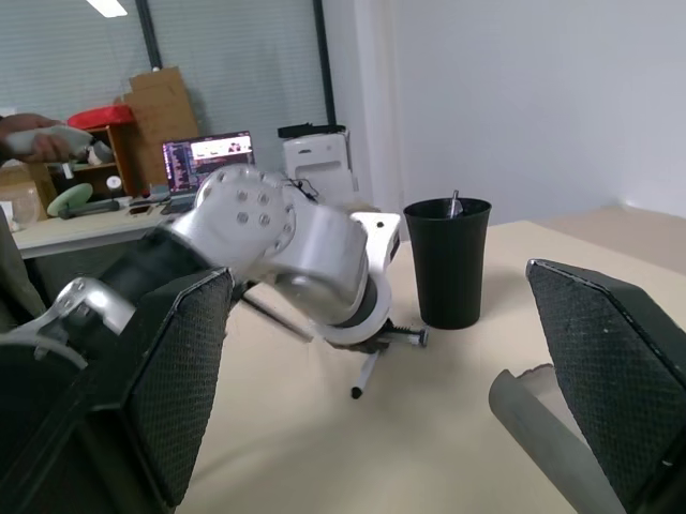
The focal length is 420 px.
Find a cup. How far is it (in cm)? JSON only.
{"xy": [448, 245], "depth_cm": 38.3}
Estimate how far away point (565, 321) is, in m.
0.086
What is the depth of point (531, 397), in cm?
25.8
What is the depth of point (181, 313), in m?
0.073
